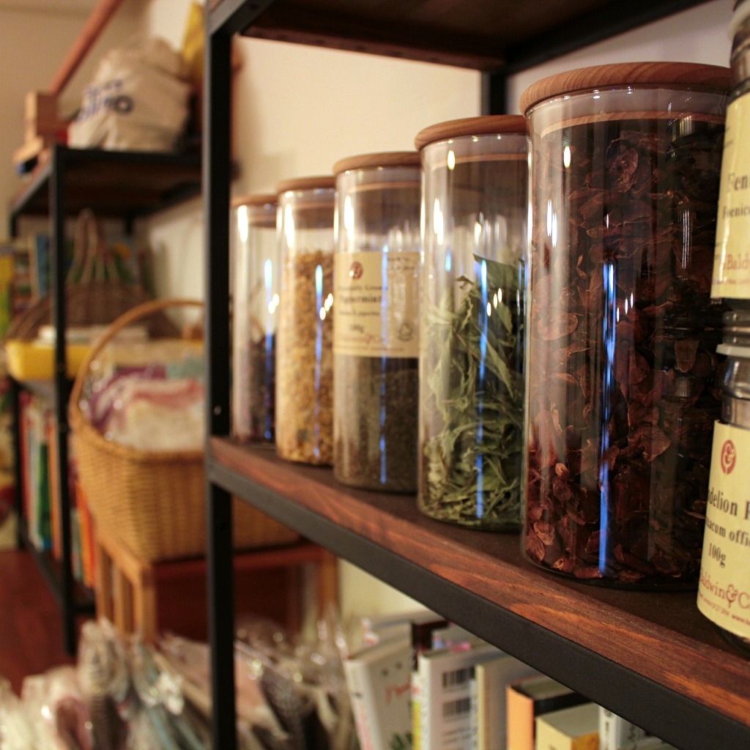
### Measure how far the jar of dried herb @ 622,318 and the wooden jar lid @ 629,79 are from each other. Use cm. A rough figure will do. Digits only.
12

### How far does the wooden jar lid @ 629,79 lie from the point of view of this shot? Use cm. A rough figure will do. Digits only.
61

### I'd like to know the distance between pixel 619,578 and pixel 545,434. Use cm. A rough figure will do. Digits only.
8

### distance from camera to pixel 723,465? Use cm. A rough figure will do. Digits only.
58

### camera to the jar of dried herb @ 622,318 distance pls
Use cm. A rough figure will do. Digits only.
61

### camera to pixel 545,434 distance pls
Use cm. A rough figure will do. Digits only.
63

### Could you estimate how far pixel 496,624 is from the camera? Use cm. A rough figure will do. Digits only.
64

### distance from camera to pixel 619,578? Use cm. A rough figure will do. Digits only.
62

